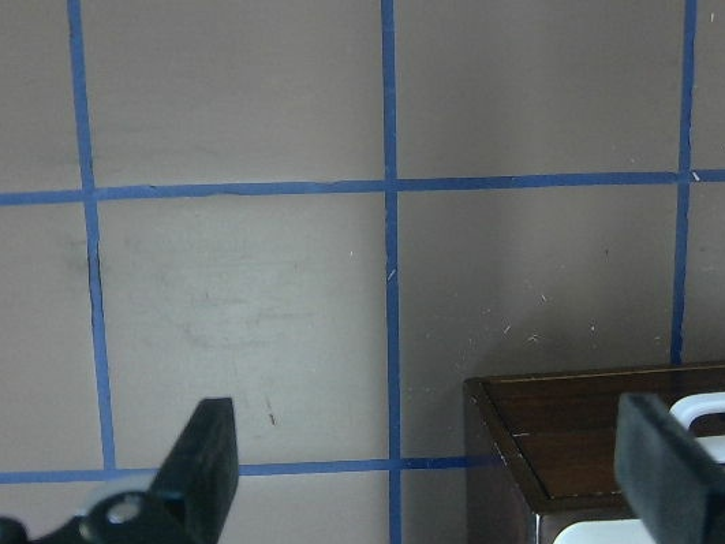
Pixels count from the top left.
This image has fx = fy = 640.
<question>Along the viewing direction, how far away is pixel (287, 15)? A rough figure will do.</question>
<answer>Around 49 cm.</answer>
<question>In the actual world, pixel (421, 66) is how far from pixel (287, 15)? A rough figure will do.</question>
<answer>Around 11 cm.</answer>
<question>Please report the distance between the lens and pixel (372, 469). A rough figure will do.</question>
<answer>Around 55 cm.</answer>
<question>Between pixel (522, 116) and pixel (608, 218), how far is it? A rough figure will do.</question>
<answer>Around 11 cm.</answer>
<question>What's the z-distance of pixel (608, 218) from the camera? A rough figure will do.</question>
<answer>Around 52 cm.</answer>
